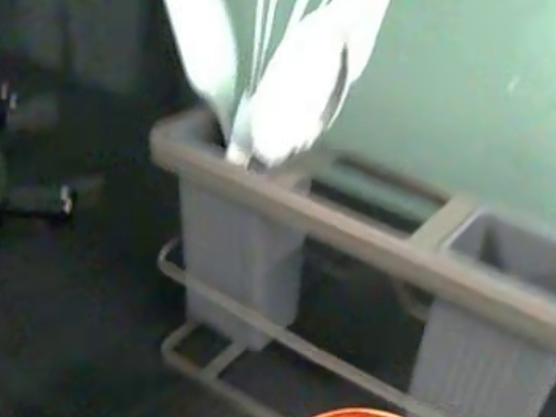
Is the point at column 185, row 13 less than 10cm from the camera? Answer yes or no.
no
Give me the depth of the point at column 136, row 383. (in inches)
The camera is 15.4in from the point at column 136, row 383.
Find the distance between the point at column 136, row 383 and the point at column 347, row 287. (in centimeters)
roughly 17.8cm
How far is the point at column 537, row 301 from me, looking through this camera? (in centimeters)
Around 22.7cm.
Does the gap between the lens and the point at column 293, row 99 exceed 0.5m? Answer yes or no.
no
